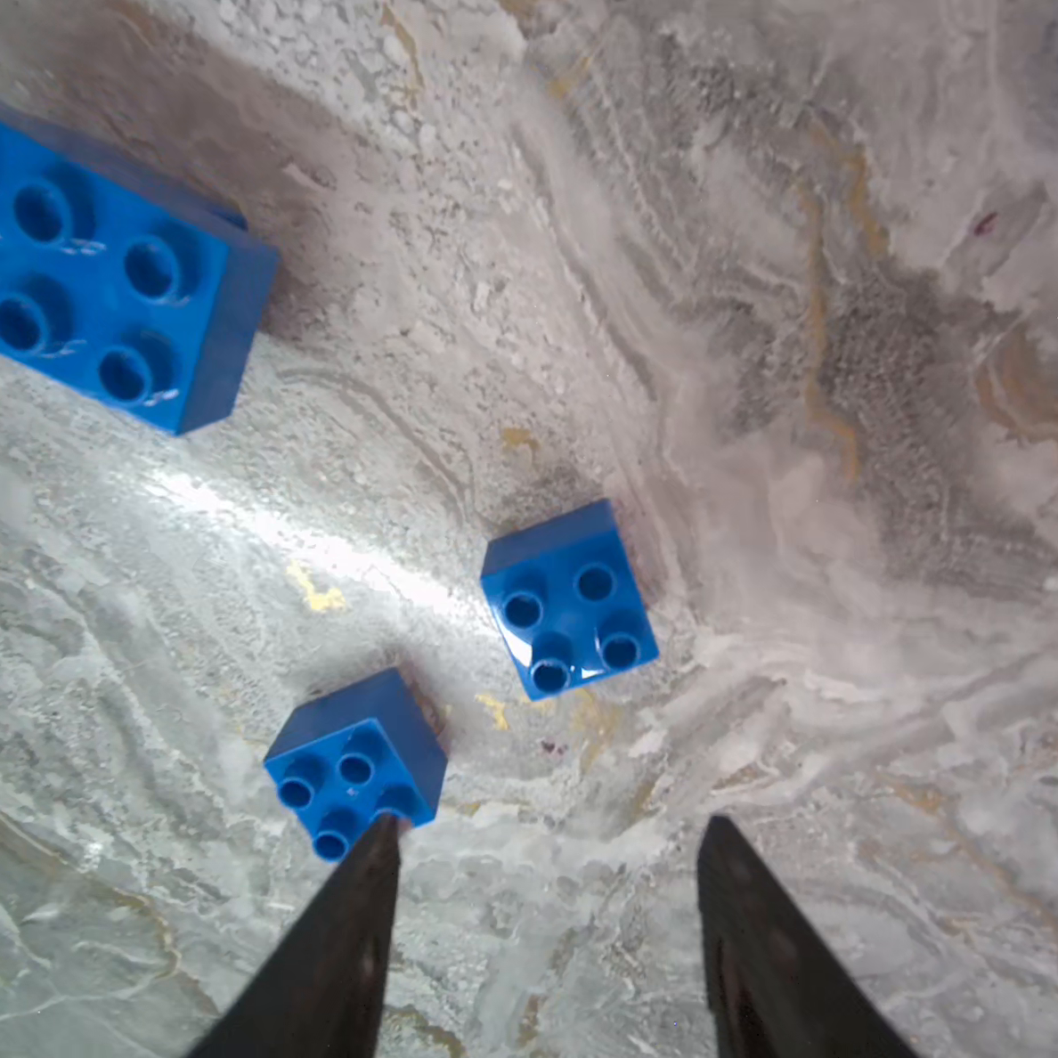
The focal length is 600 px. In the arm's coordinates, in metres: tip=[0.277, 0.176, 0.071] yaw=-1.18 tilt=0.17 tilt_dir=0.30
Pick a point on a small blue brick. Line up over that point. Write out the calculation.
Small blue brick: at (560, 588)
Where the gripper would land: (541, 703)
Gap right in the picture ≈ 0.004 m
Gap up in the picture ≈ 0.025 m
Picture right, in the arm's axes = (cos(yaw), sin(yaw)) = (cos(-1.18), sin(-1.18)) = (0.381, -0.925)
Picture up, in the arm's axes = (-sin(yaw), cos(yaw)) = (0.925, 0.381)
Move = gap right · picture right + gap up · picture up = 0.004 · (0.381, -0.925) + 0.025 · (0.925, 0.381) = (0.025, 0.006) m
New position = tip + move = (0.277, 0.176) + (0.025, 0.006) = (0.302, 0.182) m
Length of the move = √(0.025² + 0.006²) = 0.026 m
Lined up before the move (within 0.02 m)? 0.026 ≥ 0.02, so no
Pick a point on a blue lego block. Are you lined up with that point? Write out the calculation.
Blue lego block: at (32, 243)
Where the gripper would land: (541, 703)
Gap right in the picture ≈ -0.075 m
Gap up in the picture ≈ 0.085 m
Picture right, in the arm's axes = (cos(yaw), sin(yaw)) = (cos(-1.18), sin(-1.18)) = (0.381, -0.925)
Picture up, in the arm's axes = (-sin(yaw), cos(yaw)) = (0.925, 0.381)
Move = gap right · picture right + gap up · picture up = -0.075 · (0.381, -0.925) + 0.085 · (0.925, 0.381) = (0.050, 0.102) m
New position = tip + move = (0.277, 0.176) + (0.050, 0.102) = (0.327, 0.278) m
Length of the move = √(0.050² + 0.102²) = 0.114 m
Lined up (within 0.02 m)? 0.114 ≥ 0.02, so no
